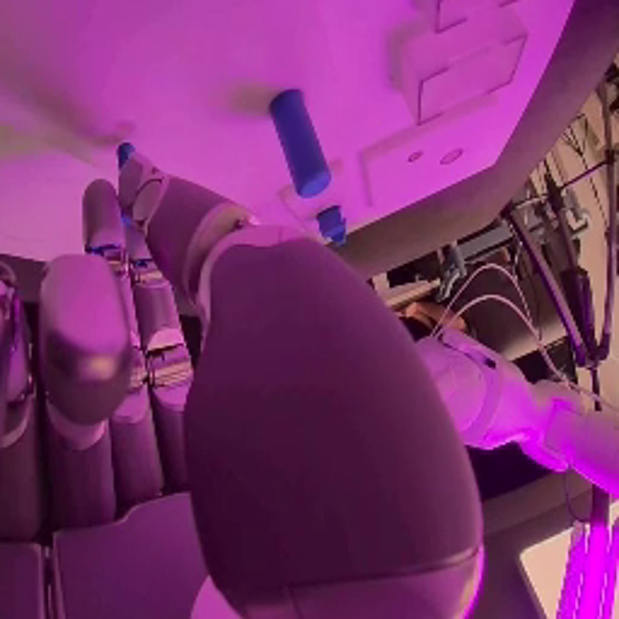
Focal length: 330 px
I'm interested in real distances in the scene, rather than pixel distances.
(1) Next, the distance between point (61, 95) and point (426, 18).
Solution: 0.162 meters
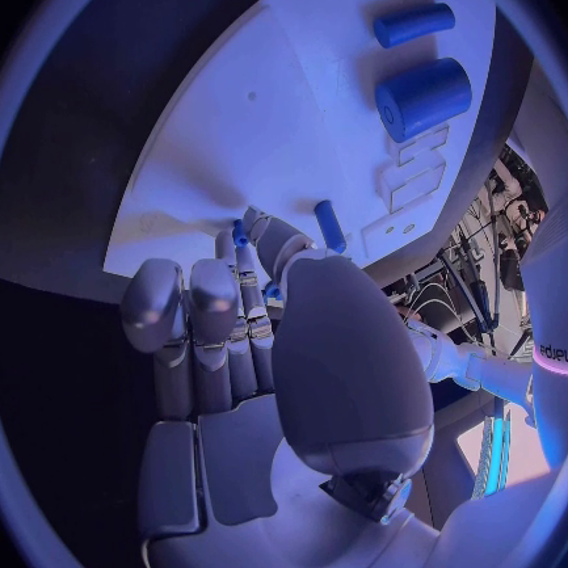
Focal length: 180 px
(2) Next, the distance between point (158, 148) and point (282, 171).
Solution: 0.085 meters
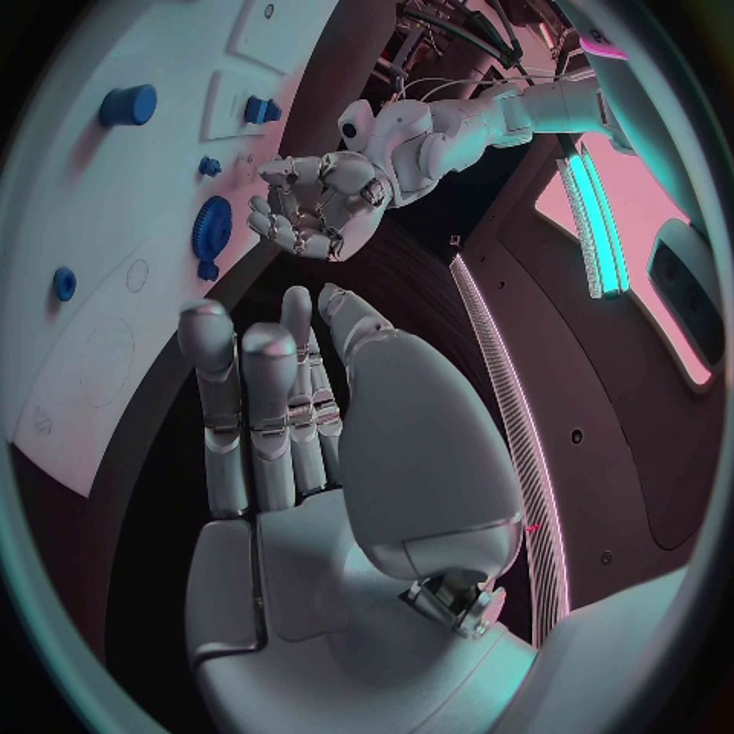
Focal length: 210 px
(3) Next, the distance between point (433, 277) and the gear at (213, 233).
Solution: 2.208 meters
